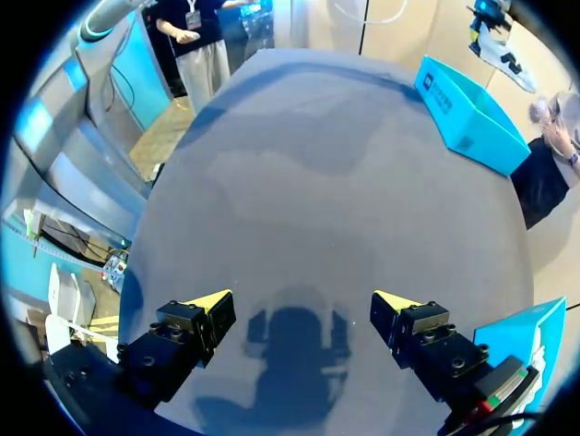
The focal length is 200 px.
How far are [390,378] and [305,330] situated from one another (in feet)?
0.49

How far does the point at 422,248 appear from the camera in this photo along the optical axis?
0.25 meters

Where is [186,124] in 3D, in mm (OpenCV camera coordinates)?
(-1072, -959, 1621)

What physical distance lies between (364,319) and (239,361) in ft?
0.58

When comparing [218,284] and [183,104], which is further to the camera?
[183,104]

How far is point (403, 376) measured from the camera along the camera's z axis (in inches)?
6.69

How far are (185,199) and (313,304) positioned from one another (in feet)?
0.89

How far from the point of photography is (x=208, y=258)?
264 millimetres

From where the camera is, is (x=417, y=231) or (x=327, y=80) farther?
(x=327, y=80)

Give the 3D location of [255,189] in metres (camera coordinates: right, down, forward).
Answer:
(-0.055, -0.045, 0.307)

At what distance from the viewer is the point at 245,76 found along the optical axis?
0.50 meters

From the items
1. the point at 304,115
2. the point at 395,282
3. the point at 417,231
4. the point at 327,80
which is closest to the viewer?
the point at 395,282

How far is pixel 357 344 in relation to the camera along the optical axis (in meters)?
0.20

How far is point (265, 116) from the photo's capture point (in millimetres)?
388

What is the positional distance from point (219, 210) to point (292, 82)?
1.389 feet

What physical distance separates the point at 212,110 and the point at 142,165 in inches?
64.26

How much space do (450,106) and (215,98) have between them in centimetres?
63.1

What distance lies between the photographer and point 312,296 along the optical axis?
0.23 m

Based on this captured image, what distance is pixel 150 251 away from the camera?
27.2cm

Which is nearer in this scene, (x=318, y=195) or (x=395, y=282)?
(x=395, y=282)

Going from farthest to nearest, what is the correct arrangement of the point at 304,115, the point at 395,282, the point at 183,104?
the point at 183,104
the point at 304,115
the point at 395,282

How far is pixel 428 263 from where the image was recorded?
0.778ft

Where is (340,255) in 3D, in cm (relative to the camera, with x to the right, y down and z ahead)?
(6.9, 5.1, 25.5)
